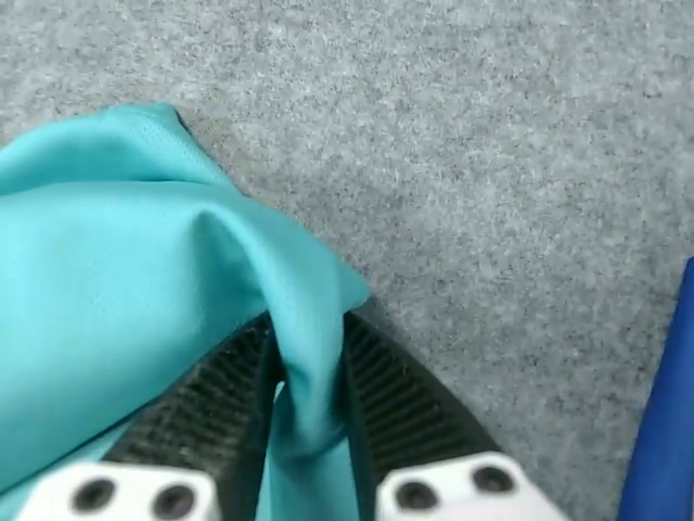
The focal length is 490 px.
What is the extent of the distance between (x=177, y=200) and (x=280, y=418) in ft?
0.202

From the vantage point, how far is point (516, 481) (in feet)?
0.251

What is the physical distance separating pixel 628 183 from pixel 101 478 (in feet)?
0.503

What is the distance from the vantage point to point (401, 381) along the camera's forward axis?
0.342 feet

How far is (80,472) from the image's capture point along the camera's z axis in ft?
0.249

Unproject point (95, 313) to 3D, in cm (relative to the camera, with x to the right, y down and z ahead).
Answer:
(-6.6, 1.6, 13.2)

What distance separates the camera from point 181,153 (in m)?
0.141

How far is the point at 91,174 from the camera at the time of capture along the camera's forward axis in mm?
144

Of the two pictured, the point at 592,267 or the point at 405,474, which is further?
the point at 592,267

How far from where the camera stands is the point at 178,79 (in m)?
0.169

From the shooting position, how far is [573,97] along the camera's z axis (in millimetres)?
154

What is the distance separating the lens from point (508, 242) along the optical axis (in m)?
0.150

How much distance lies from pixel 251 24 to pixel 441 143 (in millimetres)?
77

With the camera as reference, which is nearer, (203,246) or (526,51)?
(203,246)

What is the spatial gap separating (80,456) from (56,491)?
75 millimetres

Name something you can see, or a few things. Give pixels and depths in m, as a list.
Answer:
- teal shirt (119, 271): 0.131 m

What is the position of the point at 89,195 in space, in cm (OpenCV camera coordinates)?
(-6.7, -1.5, 13.2)
